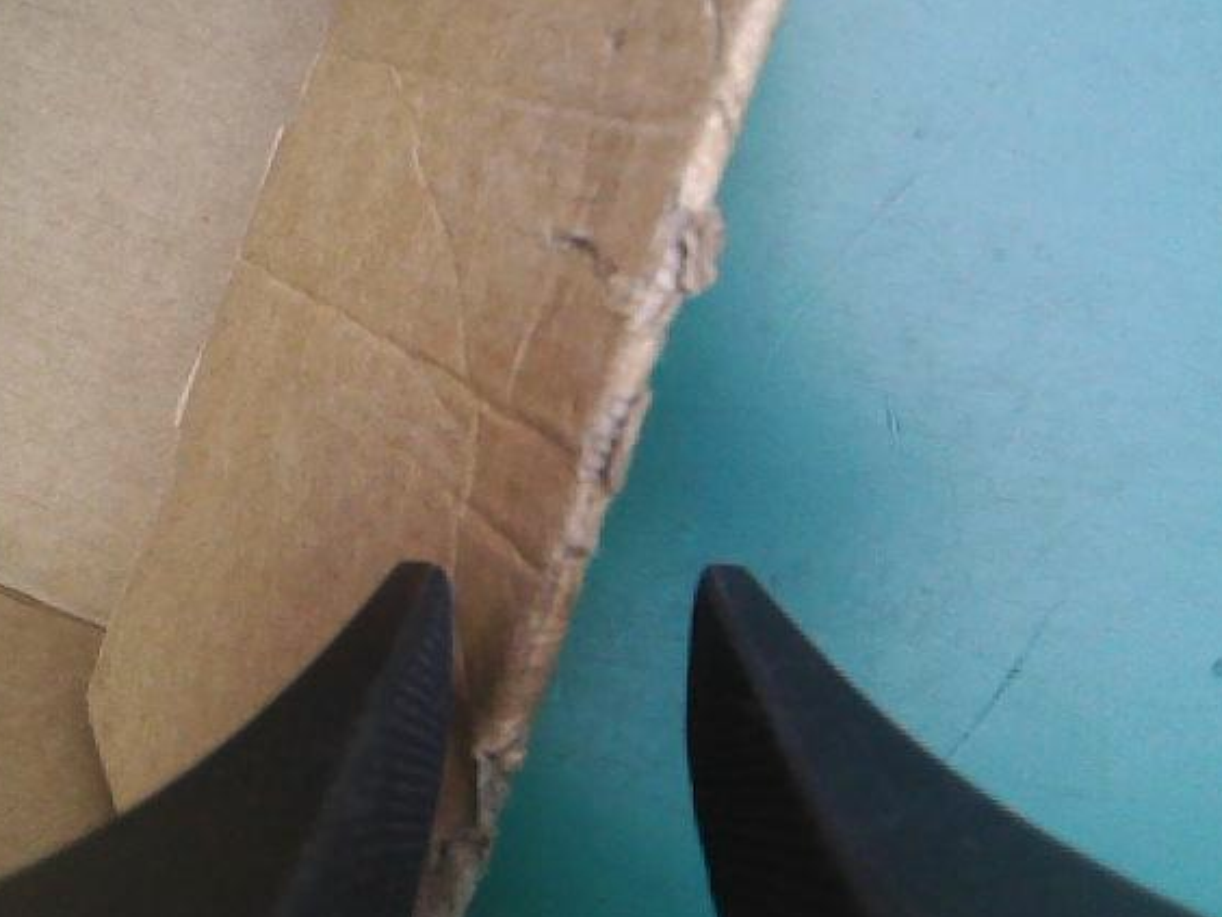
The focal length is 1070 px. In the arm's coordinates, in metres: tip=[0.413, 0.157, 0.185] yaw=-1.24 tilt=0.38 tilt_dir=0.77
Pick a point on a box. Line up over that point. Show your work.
Box: at (291, 215)
Spot straight below the gripper: (568, 641)
Gap right in the image ≈ -0.065 m
Gap up in the image ≈ 0.057 m
Image right, in the arm's axes = (cos(yaw), sin(yaw)) = (cos(-1.24), sin(-1.24)) = (0.325, -0.946)
Image up, in the arm's axes = (-sin(yaw), cos(yaw)) = (0.946, 0.325)
Move = gap right · image right + gap up · image up = -0.065 · (0.325, -0.946) + 0.057 · (0.946, 0.325) = (0.033, 0.080) m
Goal = tip + move = (0.413, 0.157) + (0.033, 0.080) = (0.446, 0.237) m
Length of the move = √(0.033² + 0.080²) = 0.087 m
Lined up already (within 0.02 m)? 0.087 ≥ 0.02, so no
